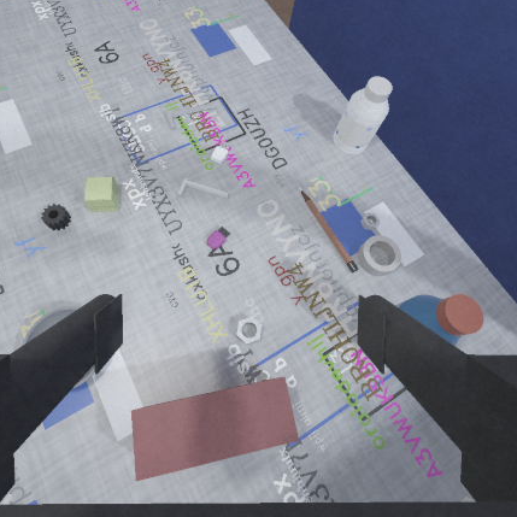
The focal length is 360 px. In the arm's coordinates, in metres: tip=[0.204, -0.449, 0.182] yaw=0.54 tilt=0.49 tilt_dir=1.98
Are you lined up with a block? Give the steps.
Block: pixel (211, 427)
Going straight down, the gripper lands at: (224, 358)
Gap right in the picture ≈ -0.011 m
Gap up in the picture ≈ -0.060 m
Picture right, in the arm's axes = (cos(yaw), sin(yaw)) = (cos(0.54), sin(0.54)) = (0.858, 0.514)
Picture up, in the arm's axes = (-sin(yaw), cos(yaw)) = (-0.514, 0.858)
Move = gap right × picture right + gap up × picture up = -0.011 × (0.858, 0.514) + (-0.060) × (-0.514, 0.858) = (0.021, -0.057) m
Target = tip + move = (0.204, -0.449) + (0.021, -0.057) = (0.225, -0.506) m
Distance to move = √(0.021² + (-0.057)²) = 0.061 m
Lined up (within 0.02 m)? 0.061 ≥ 0.02, so no
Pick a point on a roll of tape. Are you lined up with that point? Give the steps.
Roll of tape: pixel (387, 248)
Going straight down, the gripper lands at: (224, 358)
Gap right in the picture ≈ 0.201 m
Gap up in the picture ≈ 0.130 m
Picture right, in the arm's axes = (cos(yaw), sin(yaw)) = (cos(0.54), sin(0.54)) = (0.858, 0.514)
Picture up, in the arm's axes = (-sin(yaw), cos(yaw)) = (-0.514, 0.858)
Move = gap right × picture right + gap up × picture up = 0.201 × (0.858, 0.514) + 0.130 × (-0.514, 0.858) = (0.106, 0.215) m
Target = tip + move = (0.204, -0.449) + (0.106, 0.215) = (0.310, -0.234) m
Distance to move = √(0.106² + 0.215²) = 0.240 m
Lined up (within 0.02 m)? 0.240 ≥ 0.02, so no
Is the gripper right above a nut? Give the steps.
Nut: pixel (254, 324)
Going straight down, the gripper lands at: (224, 358)
Gap right in the picture ≈ 0.032 m
Gap up in the picture ≈ 0.034 m
Picture right, in the arm's axes = (cos(yaw), sin(yaw)) = (cos(0.54), sin(0.54)) = (0.858, 0.514)
Picture up, in the arm's axes = (-sin(yaw), cos(yaw)) = (-0.514, 0.858)
Move = gap right × picture right + gap up × picture up = 0.032 × (0.858, 0.514) + 0.034 × (-0.514, 0.858) = (0.010, 0.046) m
Target = tip + move = (0.204, -0.449) + (0.010, 0.046) = (0.214, -0.403) m
Distance to move = √(0.010² + 0.046²) = 0.047 m
Lined up (within 0.02 m)? 0.047 ≥ 0.02, so no
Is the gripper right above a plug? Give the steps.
Plug: pixel (217, 238)
Going straight down, the gripper lands at: (224, 358)
Gap right in the picture ≈ -0.012 m
Gap up in the picture ≈ 0.138 m
Picture right, in the arm's axes = (cos(yaw), sin(yaw)) = (cos(0.54), sin(0.54)) = (0.858, 0.514)
Picture up, in the arm's axes = (-sin(yaw), cos(yaw)) = (-0.514, 0.858)
Move = gap right × picture right + gap up × picture up = -0.012 × (0.858, 0.514) + 0.138 × (-0.514, 0.858) = (-0.081, 0.112) m
Target = tip + move = (0.204, -0.449) + (-0.081, 0.112) = (0.123, -0.337) m
Distance to move = √((-0.081)² + 0.112²) = 0.138 m
Lined up (within 0.02 m)? 0.138 ≥ 0.02, so no
